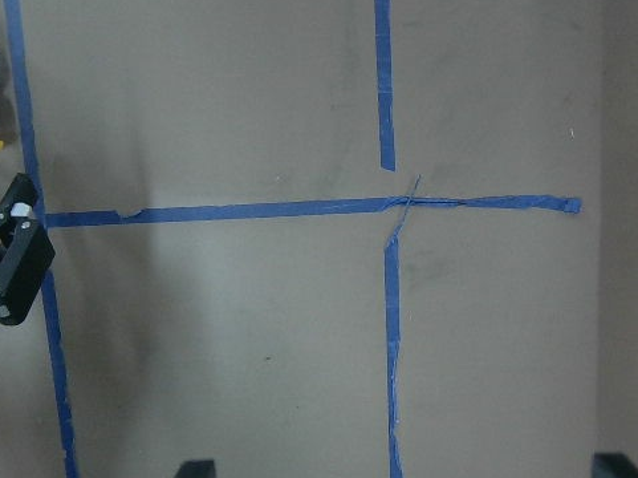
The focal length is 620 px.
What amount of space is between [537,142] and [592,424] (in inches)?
8.52

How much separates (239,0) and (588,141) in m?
0.25

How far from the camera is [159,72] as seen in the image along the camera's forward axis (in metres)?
0.42

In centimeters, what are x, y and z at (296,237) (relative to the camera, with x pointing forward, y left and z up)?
(43.4, 1.6, 0.1)

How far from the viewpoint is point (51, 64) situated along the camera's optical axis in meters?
0.42

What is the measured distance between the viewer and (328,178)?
1.399 ft

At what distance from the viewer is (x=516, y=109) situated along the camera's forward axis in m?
0.41

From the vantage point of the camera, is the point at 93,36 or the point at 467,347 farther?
the point at 467,347

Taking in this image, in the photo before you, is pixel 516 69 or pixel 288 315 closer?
pixel 516 69

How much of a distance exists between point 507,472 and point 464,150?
0.807 ft

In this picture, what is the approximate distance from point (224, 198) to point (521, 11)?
0.773 feet

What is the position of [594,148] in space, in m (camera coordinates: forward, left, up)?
(0.417, -0.191, 0.063)

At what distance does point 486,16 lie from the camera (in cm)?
40.5

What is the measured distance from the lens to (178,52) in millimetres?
415

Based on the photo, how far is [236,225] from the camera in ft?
1.42

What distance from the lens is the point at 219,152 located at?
425 millimetres

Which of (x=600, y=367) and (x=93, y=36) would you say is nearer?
(x=93, y=36)

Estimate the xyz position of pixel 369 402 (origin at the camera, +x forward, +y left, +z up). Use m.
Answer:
(0.454, -0.037, -0.122)

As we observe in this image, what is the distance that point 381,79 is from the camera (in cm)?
41.4

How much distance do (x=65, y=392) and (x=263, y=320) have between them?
155 mm

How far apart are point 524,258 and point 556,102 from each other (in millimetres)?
109
